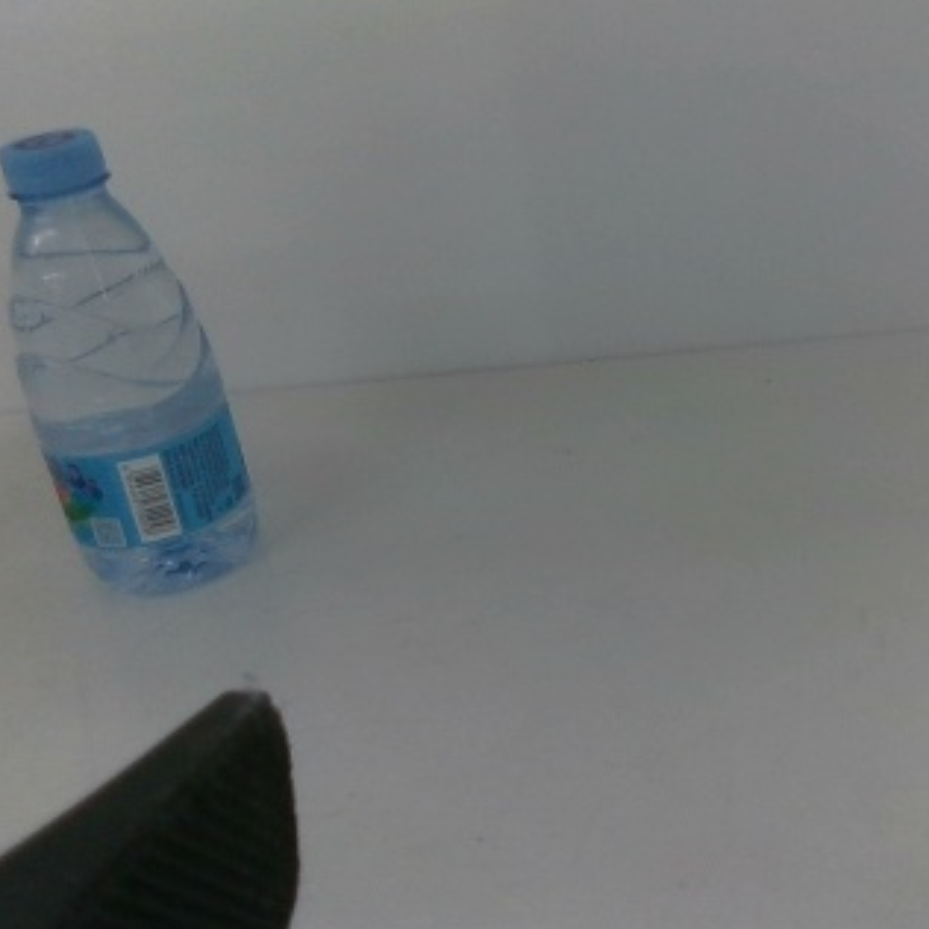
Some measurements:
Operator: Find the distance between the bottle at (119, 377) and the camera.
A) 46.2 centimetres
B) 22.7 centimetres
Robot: A) 46.2 centimetres
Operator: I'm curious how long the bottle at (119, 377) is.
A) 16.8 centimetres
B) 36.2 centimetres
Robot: A) 16.8 centimetres
